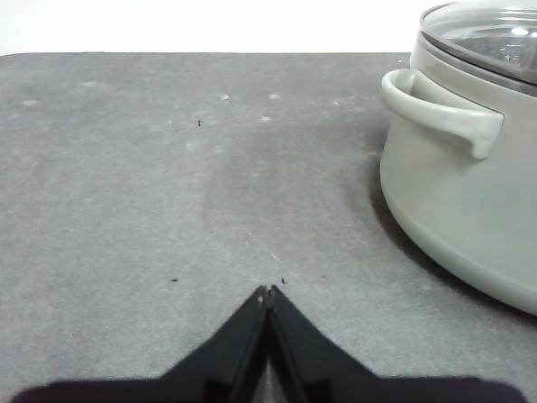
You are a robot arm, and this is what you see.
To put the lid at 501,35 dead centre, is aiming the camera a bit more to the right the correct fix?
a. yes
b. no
a. yes
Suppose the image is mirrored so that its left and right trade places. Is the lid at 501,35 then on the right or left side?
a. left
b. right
a. left
